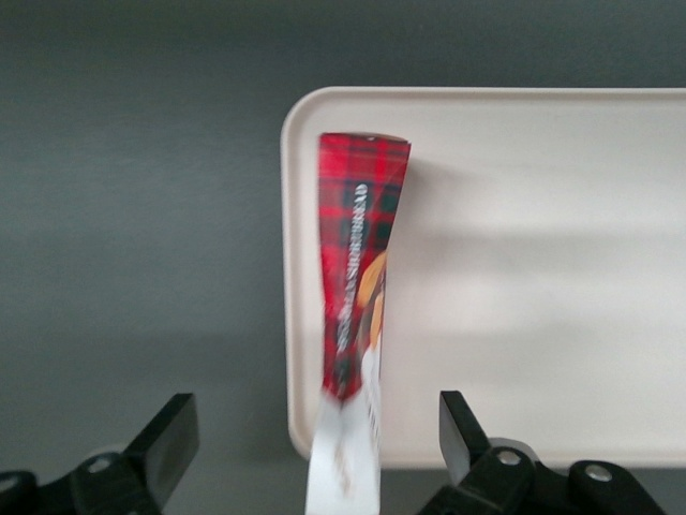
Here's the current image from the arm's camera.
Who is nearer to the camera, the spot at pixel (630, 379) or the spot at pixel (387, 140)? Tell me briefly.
The spot at pixel (387, 140), I think.
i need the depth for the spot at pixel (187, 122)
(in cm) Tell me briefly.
27.9 cm from the camera.
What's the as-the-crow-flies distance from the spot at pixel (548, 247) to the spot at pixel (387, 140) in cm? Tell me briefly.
Roughly 16.7 cm.
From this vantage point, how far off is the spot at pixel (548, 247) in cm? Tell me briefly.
It's 29.0 cm away.
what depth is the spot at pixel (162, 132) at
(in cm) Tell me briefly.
It's about 28.0 cm away.
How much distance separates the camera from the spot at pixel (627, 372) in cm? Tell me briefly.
Close to 30.5 cm.
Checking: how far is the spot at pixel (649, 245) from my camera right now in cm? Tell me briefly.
The camera is 29.0 cm from the spot at pixel (649, 245).
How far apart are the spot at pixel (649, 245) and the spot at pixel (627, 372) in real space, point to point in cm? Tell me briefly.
Looks like 9.5 cm.
